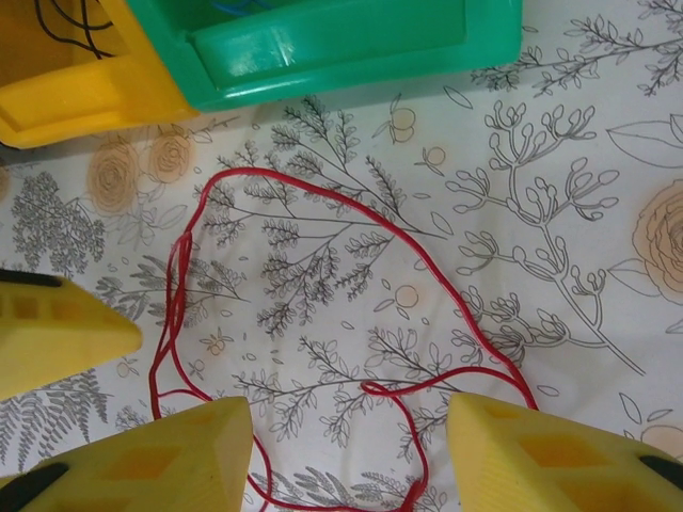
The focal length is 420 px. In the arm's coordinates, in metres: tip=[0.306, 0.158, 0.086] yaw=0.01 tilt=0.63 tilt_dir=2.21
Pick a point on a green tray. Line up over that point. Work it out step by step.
Green tray: pixel (304, 47)
Spot straight below the gripper: (423, 357)
Error right in the picture ≈ -0.026 m
Error up in the picture ≈ 0.106 m
Picture right, in the arm's axes = (cos(yaw), sin(yaw)) = (cos(0.01), sin(0.01)) = (1.000, 0.010)
Picture up, in the arm's axes = (-sin(yaw), cos(yaw)) = (-0.010, 1.000)
Move = error right · picture right + error up · picture up = -0.026 · (1.000, 0.010) + 0.106 · (-0.010, 1.000) = (-0.027, 0.106) m
New position = tip + move = (0.306, 0.158) + (-0.027, 0.106) = (0.279, 0.264) m
Length of the move = √((-0.027)² + 0.106²) = 0.109 m
Lined up before moving (within 0.02 m)? 0.109 ≥ 0.02, so no
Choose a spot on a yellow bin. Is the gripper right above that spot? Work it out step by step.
Yellow bin: pixel (83, 74)
Spot straight below the gripper: (423, 357)
Error right in the picture ≈ -0.123 m
Error up in the picture ≈ 0.115 m
Picture right, in the arm's axes = (cos(yaw), sin(yaw)) = (cos(0.01), sin(0.01)) = (1.000, 0.010)
Picture up, in the arm's axes = (-sin(yaw), cos(yaw)) = (-0.010, 1.000)
Move = error right · picture right + error up · picture up = -0.123 · (1.000, 0.010) + 0.115 · (-0.010, 1.000) = (-0.124, 0.114) m
New position = tip + move = (0.306, 0.158) + (-0.124, 0.114) = (0.182, 0.272) m
Length of the move = √((-0.124)² + 0.114²) = 0.168 m
Lined up (within 0.02 m)? 0.168 ≥ 0.02, so no
